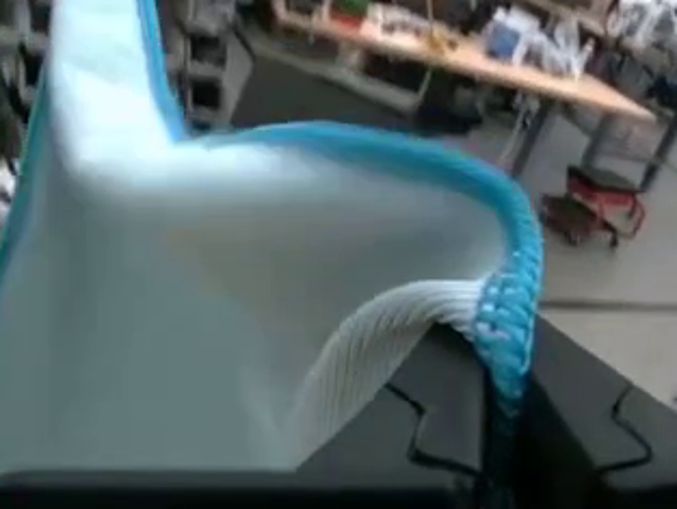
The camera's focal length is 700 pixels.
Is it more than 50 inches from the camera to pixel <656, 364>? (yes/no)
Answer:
Yes
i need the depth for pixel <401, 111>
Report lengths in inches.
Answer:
Approximately 86.3 inches.
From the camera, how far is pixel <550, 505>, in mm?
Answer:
It's about 71 millimetres away.
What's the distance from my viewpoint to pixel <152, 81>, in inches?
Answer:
7.9 inches, roughly.
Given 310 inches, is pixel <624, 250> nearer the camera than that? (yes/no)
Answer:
Yes
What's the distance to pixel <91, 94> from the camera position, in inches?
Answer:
Depth: 7.8 inches.
